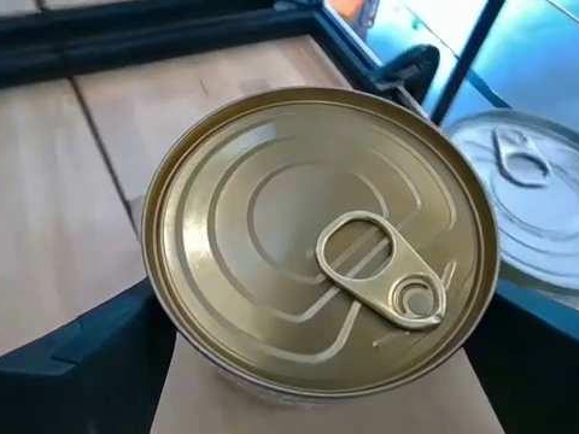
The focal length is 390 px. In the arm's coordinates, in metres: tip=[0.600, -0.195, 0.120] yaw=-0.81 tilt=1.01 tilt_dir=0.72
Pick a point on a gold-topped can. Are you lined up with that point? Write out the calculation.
Gold-topped can: at (319, 241)
Spot straight below the gripper: (319, 283)
Gap right in the picture: about -0.005 m
Gap up in the picture: about -0.004 m
Picture right, in the arm's axes = (cos(yaw), sin(yaw)) = (cos(-0.81), sin(-0.81)) = (0.689, -0.724)
Picture up, in the arm's axes = (-sin(yaw), cos(yaw)) = (0.724, 0.689)
Move = gap right * picture right + gap up * picture up = -0.005 * (0.689, -0.724) + (-0.004) * (0.724, 0.689) = (-0.006, 0.001) m
New position = tip + move = (0.600, -0.195) + (-0.006, 0.001) = (0.594, -0.194) m
Length of the move = sqrt((-0.006)^2 + 0.001^2) = 0.006 m
Lined up (within 0.02 m)? 0.006 < 0.02, so yes
